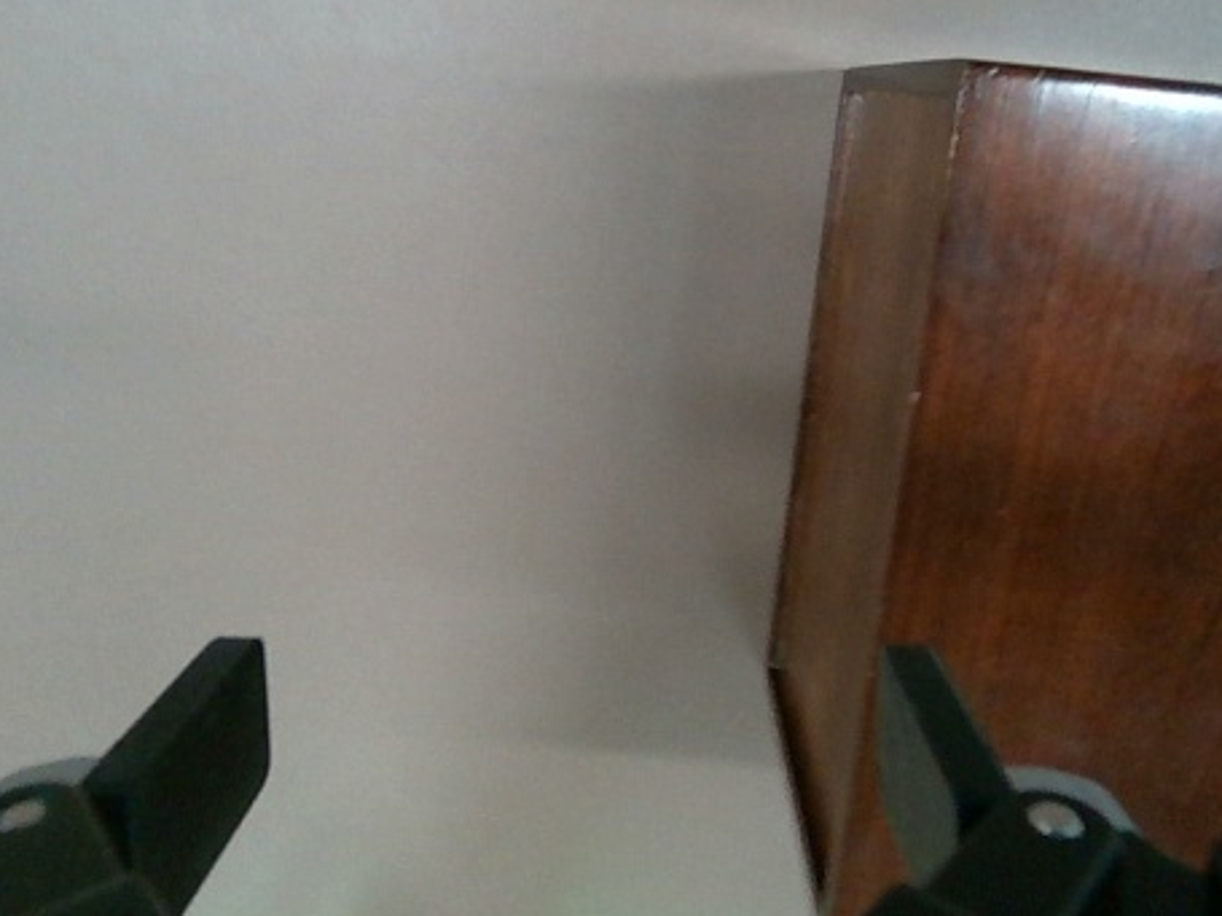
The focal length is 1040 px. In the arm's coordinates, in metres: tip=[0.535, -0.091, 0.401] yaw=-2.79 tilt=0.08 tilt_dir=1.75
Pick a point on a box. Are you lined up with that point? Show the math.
Box: pixel (1196, 455)
Where the gripper would land: (628, 295)
Offset right in the image ≈ 0.202 m
Offset up in the image ≈ -0.026 m
Image right, in the arm's axes = (cos(yaw), sin(yaw)) = (cos(-2.79), sin(-2.79)) = (-0.939, -0.344)
Image up, in the arm's axes = (-sin(yaw), cos(yaw)) = (0.344, -0.939)
Move = offset right · image right + offset up · image up = 0.202 · (-0.939, -0.344) + (-0.026) · (0.344, -0.939) = (-0.199, -0.045) m
Goal = tip + move = (0.535, -0.091) + (-0.199, -0.045) = (0.336, -0.136) m
Distance to move = √((-0.199)² + (-0.045)²) = 0.204 m
Lined up (within 0.02 m)? 0.204 ≥ 0.02, so no
